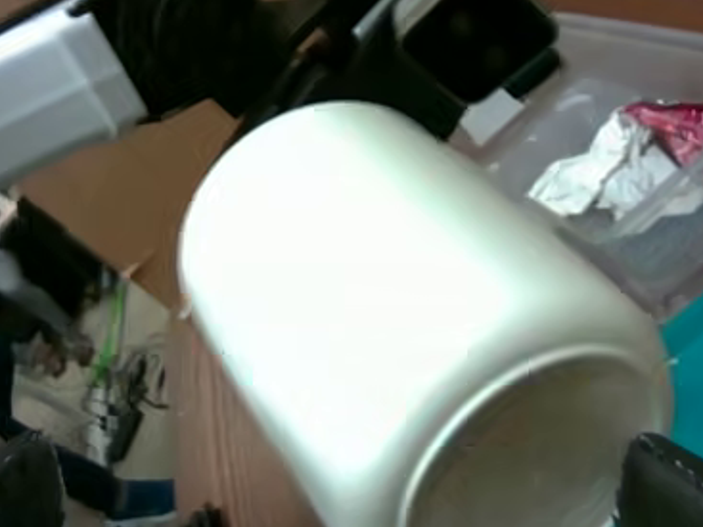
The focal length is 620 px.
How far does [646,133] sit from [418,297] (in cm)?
51.3

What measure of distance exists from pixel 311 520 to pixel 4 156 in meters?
0.419

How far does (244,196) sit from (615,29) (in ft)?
1.762

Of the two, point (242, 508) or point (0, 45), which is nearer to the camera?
point (0, 45)

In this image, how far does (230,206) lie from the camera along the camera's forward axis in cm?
12.7

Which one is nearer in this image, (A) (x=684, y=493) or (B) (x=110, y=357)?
(A) (x=684, y=493)

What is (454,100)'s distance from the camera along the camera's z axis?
223mm

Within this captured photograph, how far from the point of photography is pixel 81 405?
8.023ft

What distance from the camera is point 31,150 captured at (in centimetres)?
25.2

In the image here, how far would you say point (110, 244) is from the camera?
92.9cm

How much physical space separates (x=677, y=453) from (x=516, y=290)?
0.030 metres

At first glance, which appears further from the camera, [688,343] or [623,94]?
[623,94]

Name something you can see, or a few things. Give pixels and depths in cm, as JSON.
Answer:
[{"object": "red wrapper", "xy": [700, 123], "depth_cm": 50.0}, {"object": "cup", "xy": [401, 345], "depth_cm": 9.4}, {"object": "crumpled napkin", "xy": [598, 167], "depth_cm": 55.0}]

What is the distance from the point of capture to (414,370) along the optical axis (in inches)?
3.56

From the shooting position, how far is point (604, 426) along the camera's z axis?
10.1cm

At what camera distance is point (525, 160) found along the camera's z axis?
0.676 metres

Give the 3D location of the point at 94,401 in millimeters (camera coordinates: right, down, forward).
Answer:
(-995, 533, 2406)

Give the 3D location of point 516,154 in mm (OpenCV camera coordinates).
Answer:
(183, -122, 690)
